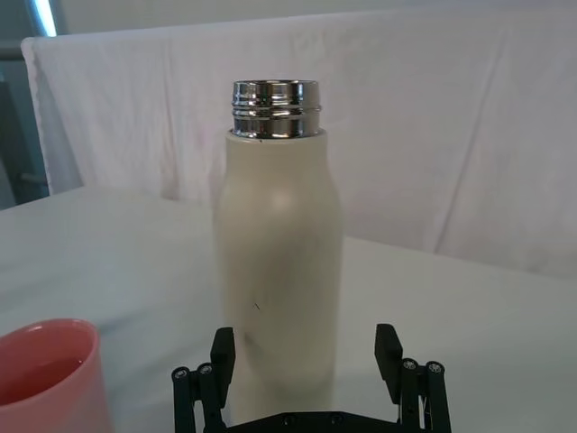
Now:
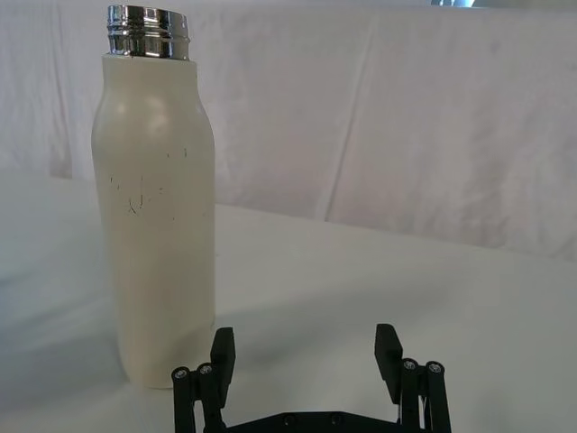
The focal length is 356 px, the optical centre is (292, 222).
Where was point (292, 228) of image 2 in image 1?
[399, 262]
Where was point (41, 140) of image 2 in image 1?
[153, 162]
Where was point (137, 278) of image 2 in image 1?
[255, 367]
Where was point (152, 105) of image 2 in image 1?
[280, 192]
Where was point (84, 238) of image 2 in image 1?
[191, 268]
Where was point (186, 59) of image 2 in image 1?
[317, 132]
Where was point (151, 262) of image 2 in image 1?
[270, 354]
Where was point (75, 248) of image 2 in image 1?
[184, 280]
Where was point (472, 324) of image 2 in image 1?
out of view
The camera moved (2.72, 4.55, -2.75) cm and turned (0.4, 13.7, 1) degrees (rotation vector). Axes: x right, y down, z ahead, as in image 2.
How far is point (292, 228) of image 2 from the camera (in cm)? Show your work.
In image 1: (399, 262)
Lens distortion: small
Corrected for the turn = (399, 262) rotated by (-0.4, -13.7, -1) degrees = (312, 262)
Disparity in y = 262 - 228 = 34 px
Pixels from centre = 262 - 222 = 40 px
Depth = (focal length × move down - pixels from centre × move ahead) / disparity = (356 × 4.55 - 40 × (-2.75)) / 34 = (1619.8 - (-110)) / 34 = 1729.8 / 34 = 50.9 cm
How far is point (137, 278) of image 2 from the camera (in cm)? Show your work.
In image 1: (255, 367)
Lens distortion: small
Corrected for the turn = (255, 367) rotated by (-0.4, -13.7, -1) degrees = (168, 379)
Disparity in y = 379 - 278 = 101 px
Pixels from centre = 379 - 222 = 157 px
Depth = (focal length × move down - pixels from centre × move ahead) / disparity = (356 × 4.55 - 157 × (-2.75)) / 101 = (1619.8 - (-431.75)) / 101 = 2051.55 / 101 = 20.3 cm
